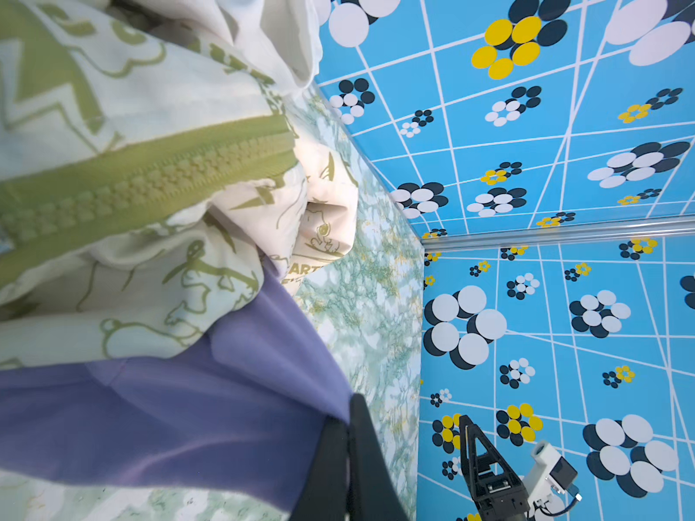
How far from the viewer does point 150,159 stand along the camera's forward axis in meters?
0.066

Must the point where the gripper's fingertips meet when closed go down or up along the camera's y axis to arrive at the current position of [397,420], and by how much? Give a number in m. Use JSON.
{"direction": "down", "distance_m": 0.277}

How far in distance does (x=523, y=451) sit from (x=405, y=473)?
11.10 inches

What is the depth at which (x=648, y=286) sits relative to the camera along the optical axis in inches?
26.98

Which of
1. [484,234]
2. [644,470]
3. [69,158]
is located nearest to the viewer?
[69,158]

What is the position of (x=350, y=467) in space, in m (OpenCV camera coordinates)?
(0.001, 0.043, 0.068)

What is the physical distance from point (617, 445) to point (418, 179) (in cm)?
67.3

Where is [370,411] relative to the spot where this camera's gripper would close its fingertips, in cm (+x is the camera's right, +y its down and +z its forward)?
(4.4, 20.7, 44.4)

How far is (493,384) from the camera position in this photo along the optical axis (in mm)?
775

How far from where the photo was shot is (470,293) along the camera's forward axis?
0.868 metres

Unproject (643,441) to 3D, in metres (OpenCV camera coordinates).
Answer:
(0.604, 0.346, 0.621)

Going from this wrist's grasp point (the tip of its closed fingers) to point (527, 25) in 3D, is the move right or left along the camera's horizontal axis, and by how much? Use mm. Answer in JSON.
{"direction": "right", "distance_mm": 234}

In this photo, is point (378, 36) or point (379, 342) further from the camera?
point (379, 342)

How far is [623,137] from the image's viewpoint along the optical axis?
50.2 centimetres

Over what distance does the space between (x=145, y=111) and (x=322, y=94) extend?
1.535ft

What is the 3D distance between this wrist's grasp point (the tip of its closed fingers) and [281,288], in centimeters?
4.4

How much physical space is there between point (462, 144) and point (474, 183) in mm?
131

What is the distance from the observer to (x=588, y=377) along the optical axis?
691 millimetres

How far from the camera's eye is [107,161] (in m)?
0.061

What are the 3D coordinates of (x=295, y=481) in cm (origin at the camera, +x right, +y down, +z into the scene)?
(-1.6, 6.2, 9.2)

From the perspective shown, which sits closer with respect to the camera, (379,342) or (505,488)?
(505,488)

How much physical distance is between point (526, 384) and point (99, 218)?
0.890 meters

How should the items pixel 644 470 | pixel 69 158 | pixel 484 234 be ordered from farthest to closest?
pixel 484 234
pixel 644 470
pixel 69 158

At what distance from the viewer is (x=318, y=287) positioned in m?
0.417

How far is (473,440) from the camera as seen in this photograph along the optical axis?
0.439 meters

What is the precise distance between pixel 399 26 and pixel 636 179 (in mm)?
580
